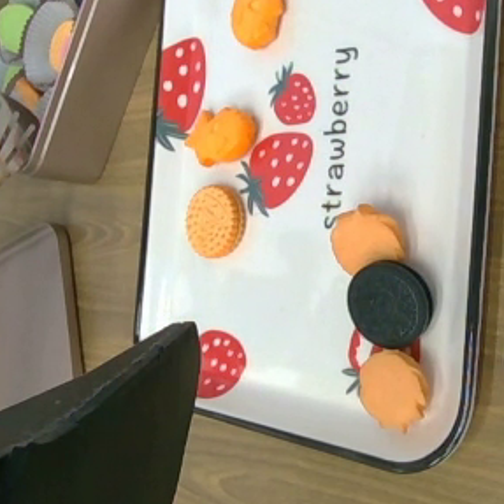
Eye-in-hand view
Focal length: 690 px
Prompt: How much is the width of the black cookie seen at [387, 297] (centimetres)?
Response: Looks like 4.4cm.

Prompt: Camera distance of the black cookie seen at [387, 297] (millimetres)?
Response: Somewhere near 350mm.

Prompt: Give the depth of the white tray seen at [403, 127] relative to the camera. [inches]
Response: It's 14.8in away.

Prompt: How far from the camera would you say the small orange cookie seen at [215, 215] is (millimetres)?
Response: Roughly 446mm.

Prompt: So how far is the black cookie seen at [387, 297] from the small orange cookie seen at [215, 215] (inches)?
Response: Looks like 5.9in.

